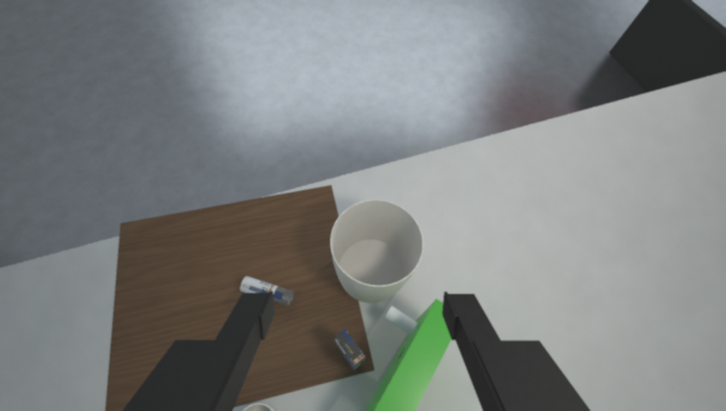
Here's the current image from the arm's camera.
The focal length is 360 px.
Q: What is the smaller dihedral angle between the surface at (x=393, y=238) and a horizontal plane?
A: 84°
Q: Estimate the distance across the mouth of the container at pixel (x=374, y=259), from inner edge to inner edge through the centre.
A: 11 centimetres
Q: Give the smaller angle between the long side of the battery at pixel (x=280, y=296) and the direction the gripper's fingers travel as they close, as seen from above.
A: 17°
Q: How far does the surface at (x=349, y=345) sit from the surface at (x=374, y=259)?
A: 15 centimetres
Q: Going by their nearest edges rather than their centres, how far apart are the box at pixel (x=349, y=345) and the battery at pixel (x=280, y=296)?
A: 8 centimetres
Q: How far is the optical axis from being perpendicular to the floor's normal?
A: 62°
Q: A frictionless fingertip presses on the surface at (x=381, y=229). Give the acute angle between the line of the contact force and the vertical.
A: 85°
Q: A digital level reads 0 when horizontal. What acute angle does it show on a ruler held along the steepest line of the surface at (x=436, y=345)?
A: 0°
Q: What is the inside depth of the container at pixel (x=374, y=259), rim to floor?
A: 11 centimetres
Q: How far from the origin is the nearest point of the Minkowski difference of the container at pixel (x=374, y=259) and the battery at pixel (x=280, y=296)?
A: 6 centimetres
